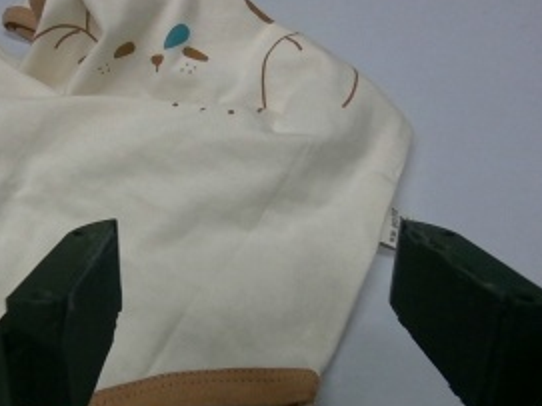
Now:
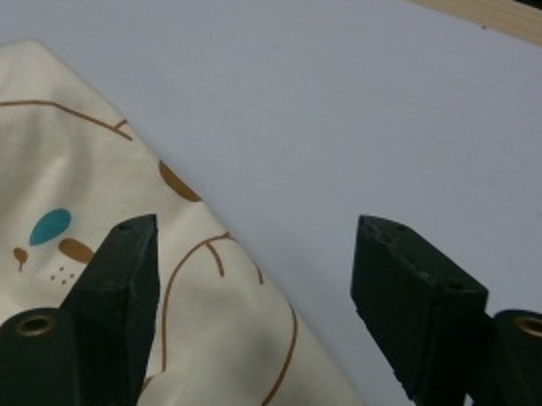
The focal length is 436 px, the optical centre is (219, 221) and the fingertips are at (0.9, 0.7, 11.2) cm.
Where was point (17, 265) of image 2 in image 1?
[153, 68]
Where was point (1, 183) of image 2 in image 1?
[143, 5]
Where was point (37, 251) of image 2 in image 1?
[169, 52]
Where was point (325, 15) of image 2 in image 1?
out of view
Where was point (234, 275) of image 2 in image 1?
[309, 49]
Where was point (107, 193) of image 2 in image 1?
[211, 17]
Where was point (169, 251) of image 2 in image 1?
[256, 50]
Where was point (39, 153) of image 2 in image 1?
out of view
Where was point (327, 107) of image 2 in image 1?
out of view
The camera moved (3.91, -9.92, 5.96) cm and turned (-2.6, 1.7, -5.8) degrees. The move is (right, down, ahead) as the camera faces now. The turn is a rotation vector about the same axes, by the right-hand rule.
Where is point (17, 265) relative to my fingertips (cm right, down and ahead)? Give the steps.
In image 1: (153, 68)
Lens distortion: small
Corrected for the turn = (153, 68) rotated by (2.6, -1.7, 5.8) degrees = (156, 38)
Parallax in y = 38 − 265 = -227 px
Pixels from centre = 38 − 221 = -183 px
Depth = (focal length × move down − pixels from centre × move ahead) ÷ parallax = (436 × (-9.92) − (-183) × 5.96) ÷ (-227) = (-4325.12 − (-1090.68)) ÷ (-227) = -3234.44 ÷ (-227) = 14.2 cm
Right of the camera = (x − centre x) × depth ÷ focal length = (17 − 219) × 14.2 ÷ 436 = -6.6 cm
Down from the camera = (y − centre y) × depth ÷ focal length = (265 − 221) × 14.2 ÷ 436 = 1.4 cm
From the fingertips = (right, down, depth) − fingertips = (-6.6, 1.4, 14.2) − (0.9, 0.7, 11.2) = (-7.5, 0.7, 3.0) cm
Between the fingers? no
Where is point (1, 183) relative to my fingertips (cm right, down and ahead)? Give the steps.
In image 1: (143, 5)
Lens distortion: small
Corrected for the turn = (143, 5) rotated by (2.6, -1.7, 5.8) degrees = (152, -29)
Parallax in y = -29 − 183 = -212 px
Pixels from centre = -29 − 221 = -250 px
Depth = (focal length × move down − pixels from centre × move ahead) ÷ parallax = (436 × (-9.92) − (-250) × 5.96) ÷ (-212) = (-4325.12 − (-1490)) ÷ (-212) = -2835.12 ÷ (-212) = 13.4 cm
Right of the camera = (x − centre x) × depth ÷ focal length = (1 − 219) × 13.4 ÷ 436 = -6.7 cm
Down from the camera = (y − centre y) × depth ÷ focal length = (183 − 221) × 13.4 ÷ 436 = -1.2 cm
From the fingertips = (right, down, depth) − fingertips = (-6.7, -1.2, 13.4) − (0.9, 0.7, 11.2) = (-7.6, -1.9, 2.2) cm
Between the fingers? no
